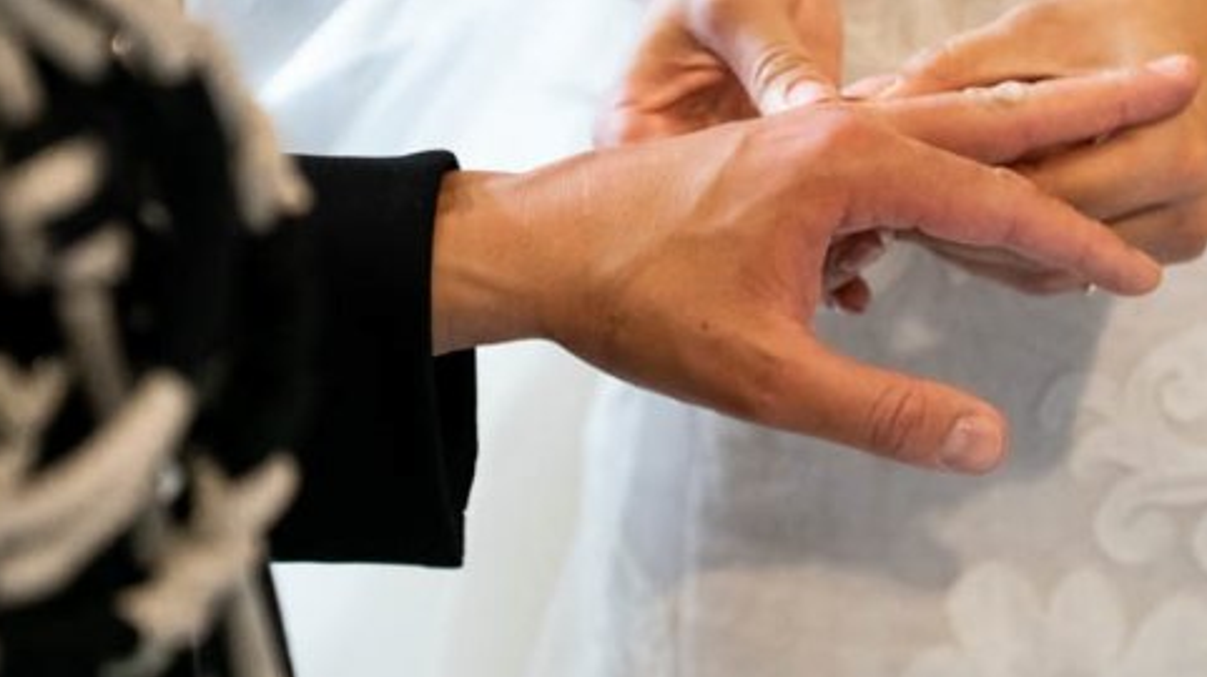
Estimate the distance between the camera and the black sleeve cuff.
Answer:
Approximately 45.4 in.
